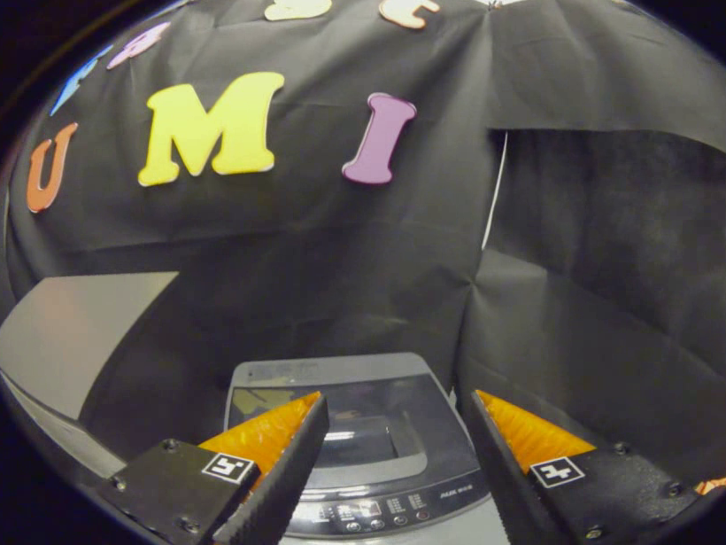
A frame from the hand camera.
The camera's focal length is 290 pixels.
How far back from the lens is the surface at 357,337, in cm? That's 94.8 centimeters.
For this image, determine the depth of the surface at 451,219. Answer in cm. It's 76.2 centimeters away.
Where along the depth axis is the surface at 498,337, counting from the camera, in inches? Looks like 29.2 inches.
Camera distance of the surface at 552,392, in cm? 55.4 centimeters or so.
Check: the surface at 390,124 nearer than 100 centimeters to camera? Yes.
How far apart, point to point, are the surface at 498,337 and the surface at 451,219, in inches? 16.4 inches or so.
